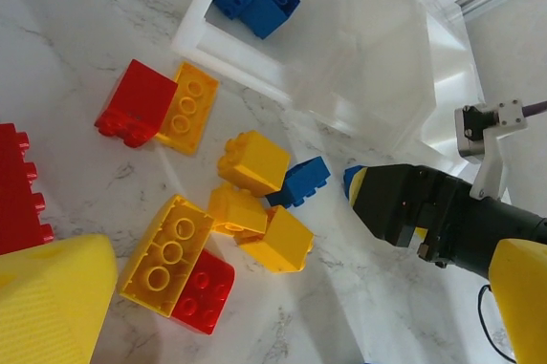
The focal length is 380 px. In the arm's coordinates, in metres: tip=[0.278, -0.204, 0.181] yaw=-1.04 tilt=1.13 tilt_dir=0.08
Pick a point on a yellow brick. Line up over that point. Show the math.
Yellow brick: pixel (159, 267)
Where the gripper would land: (102, 283)
Gap right in the image ≈ 0.023 m
Gap up in the image ≈ 0.009 m
Image right, in the arm's axes = (cos(yaw), sin(yaw)) = (cos(-1.04), sin(-1.04)) = (0.506, -0.862)
Image up, in the arm's axes = (-sin(yaw), cos(yaw)) = (0.862, 0.506)
Move = gap right × image right + gap up × image up = 0.023 × (0.506, -0.862) + 0.009 × (0.862, 0.506) = (0.019, -0.015) m
Goal = tip + move = (0.278, -0.204) + (0.019, -0.015) = (0.297, -0.219) m
Length of the move = √(0.019² + (-0.015)²) = 0.024 m
Lined up already (within 0.02 m)? 0.024 ≥ 0.02, so no
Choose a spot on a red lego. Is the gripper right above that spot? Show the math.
Red lego: pixel (133, 115)
Where the gripper would land: (102, 283)
Gap right in the image ≈ -0.011 m (measured parallel to the ground, though from here the point appears right of the landing spot)
Gap up in the image ≈ 0.091 m
Image right, in the arm's axes = (cos(yaw), sin(yaw)) = (cos(-1.04), sin(-1.04)) = (0.506, -0.862)
Image up, in the arm's axes = (-sin(yaw), cos(yaw)) = (0.862, 0.506)
Move = gap right × image right + gap up × image up = -0.011 × (0.506, -0.862) + 0.091 × (0.862, 0.506) = (0.073, 0.056) m
Goal = tip + move = (0.278, -0.204) + (0.073, 0.056) = (0.351, -0.148) m
Length of the move = √(0.073² + 0.056²) = 0.092 m
Lined up (within 0.02 m)? 0.092 ≥ 0.02, so no
